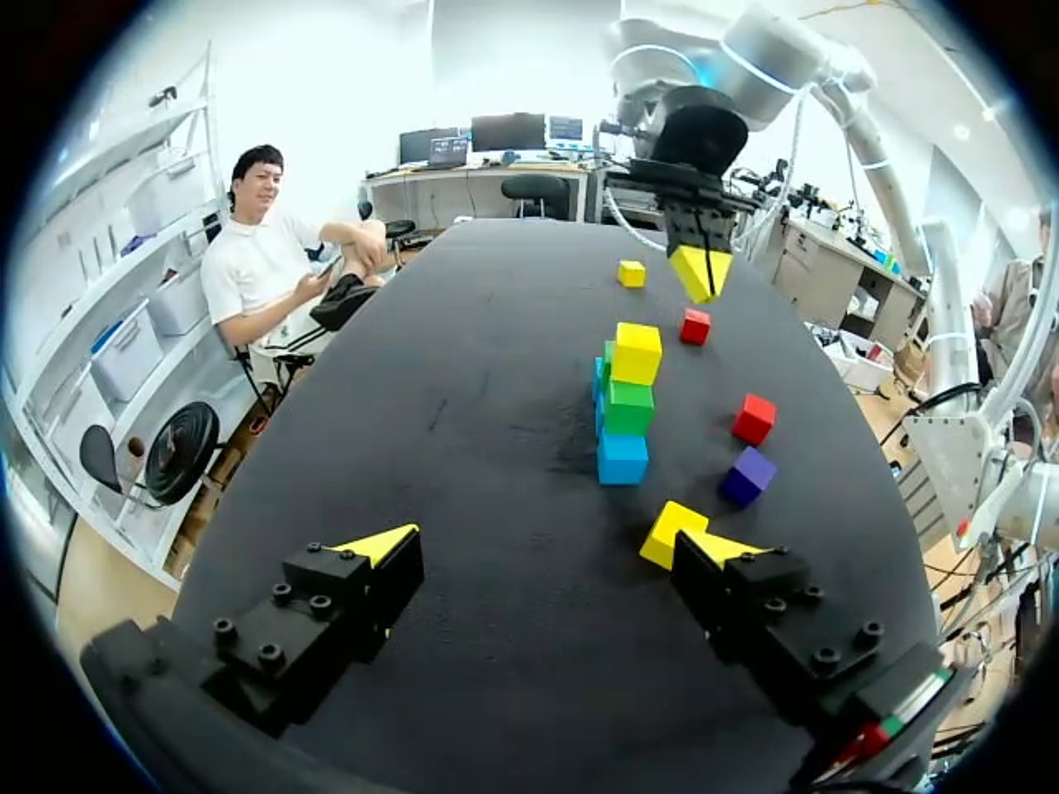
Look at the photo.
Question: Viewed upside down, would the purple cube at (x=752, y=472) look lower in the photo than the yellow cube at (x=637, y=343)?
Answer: no

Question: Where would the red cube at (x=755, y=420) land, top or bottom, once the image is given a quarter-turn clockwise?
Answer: bottom

